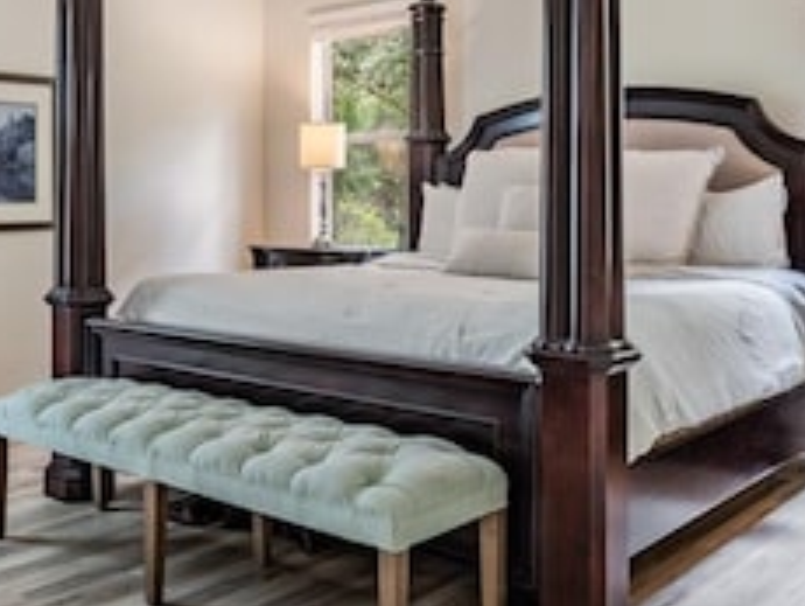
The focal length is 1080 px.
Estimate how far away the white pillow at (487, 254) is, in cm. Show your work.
Edges: (446, 259), (541, 266)
Real size ≈ 36.4 cm
Size in the image = √((541 - 446)² + (266 - 259)²) = 95 px
Depth = focal length × real size / size in the image = 1080 × 36.4 / 95 = 413.8 cm
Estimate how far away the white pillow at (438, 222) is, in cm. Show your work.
Edges: (442, 184), (434, 262)
Real size ≈ 37.4 cm
Size in the image = √((442 - 434)² + (262 - 184)²) = 78 px
Depth = focal length × real size / size in the image = 1080 × 37.4 / 78 = 517.8 cm
